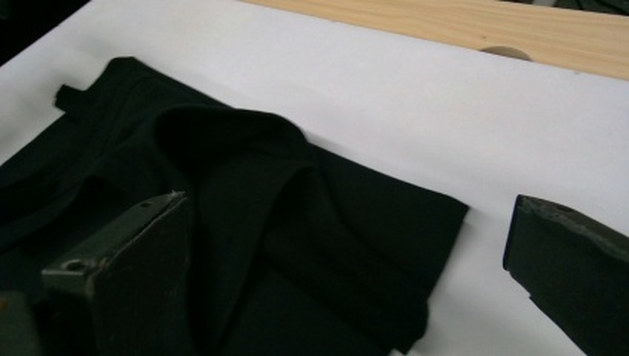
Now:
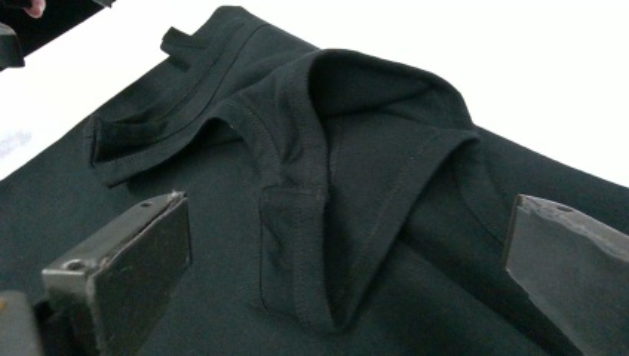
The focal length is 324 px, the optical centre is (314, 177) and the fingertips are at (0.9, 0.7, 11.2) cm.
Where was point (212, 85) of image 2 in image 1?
[101, 139]
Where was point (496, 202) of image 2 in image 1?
[335, 221]
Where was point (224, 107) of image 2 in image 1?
[101, 164]
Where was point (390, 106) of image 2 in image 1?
[251, 144]
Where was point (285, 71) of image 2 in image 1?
[142, 129]
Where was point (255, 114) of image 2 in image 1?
[132, 167]
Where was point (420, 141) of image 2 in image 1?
[269, 174]
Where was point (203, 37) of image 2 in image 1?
[94, 93]
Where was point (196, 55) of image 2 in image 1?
[86, 111]
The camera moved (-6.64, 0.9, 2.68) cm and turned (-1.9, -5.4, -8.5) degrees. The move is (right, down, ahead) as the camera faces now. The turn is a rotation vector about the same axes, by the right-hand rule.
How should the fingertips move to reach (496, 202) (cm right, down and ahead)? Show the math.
In image 1: (335, 221)
Lens distortion: small
Without the rotation = (335, 221) rotated by (1.9, 5.4, 8.5) degrees = (360, 215)
Disparity in x = 360 - 496 = -136 px
Pixels from centre = 360 - 314 = 46 px
Depth = (focal length * move right - pixels from centre * move ahead) / disparity = (324 * (-6.64) - 46 * 2.68) / (-136) = (-2151.36 - 123.28) / (-136) = -2274.64 / (-136) = 16.7 cm
Right of the camera = (x - centre x) * depth / focal length = (496 - 314) * 16.7 / 324 = 9.4 cm
Down from the camera = (y - centre y) * depth / focal length = (202 - 177) * 16.7 / 324 = 1.3 cm
From the fingertips = (right, down, depth) - fingertips = (9.4, 1.3, 16.7) - (0.9, 0.7, 11.2) = (8.5, 0.6, 5.5) cm
Would the fingertips close on that exact spot? no
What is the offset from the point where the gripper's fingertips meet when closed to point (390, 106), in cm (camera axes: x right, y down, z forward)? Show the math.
In image 1: (251, 144)
Lens distortion: small
Without the rotation = (251, 144) rotated by (1.9, 5.4, 8.5) degrees = (288, 127)
Disparity in x = 288 - 390 = -102 px
Pixels from centre = 288 - 314 = -26 px
Depth = (focal length * move right - pixels from centre * move ahead) / disparity = (324 * (-6.64) - (-26) * 2.68) / (-102) = (-2151.36 - (-69.68)) / (-102) = -2081.68 / (-102) = 20.4 cm
Right of the camera = (x - centre x) * depth / focal length = (390 - 314) * 20.4 / 324 = 4.8 cm
Down from the camera = (y - centre y) * depth / focal length = (106 - 177) * 20.4 / 324 = -4.5 cm
From the fingertips = (right, down, depth) - fingertips = (4.8, -4.5, 20.4) - (0.9, 0.7, 11.2) = (3.9, -5.2, 9.2) cm
Would the fingertips close on that exact spot? no
